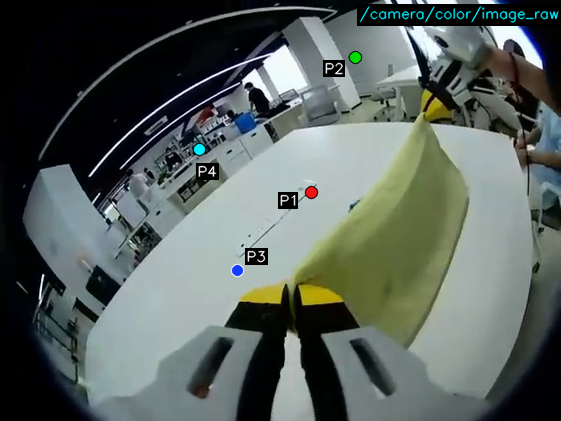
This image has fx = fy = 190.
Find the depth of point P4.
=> It's 5.12 meters away.
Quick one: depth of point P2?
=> 3.44 meters.
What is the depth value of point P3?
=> Point P3 sits about 0.40 meters away.
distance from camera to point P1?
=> 0.51 meters from the camera.
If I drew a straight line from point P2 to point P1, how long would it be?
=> I'd say 5.14 meters.
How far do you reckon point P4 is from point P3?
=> 5.74 meters or so.
